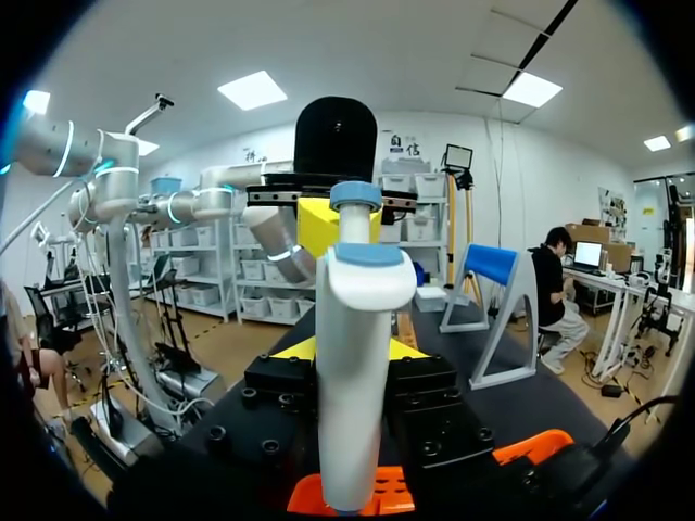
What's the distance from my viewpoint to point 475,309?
0.77 m.

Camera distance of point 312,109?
0.15 m.

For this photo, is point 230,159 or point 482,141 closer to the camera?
Point 482,141.

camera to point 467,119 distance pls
2.36 m.

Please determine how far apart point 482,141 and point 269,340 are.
3.45 m.

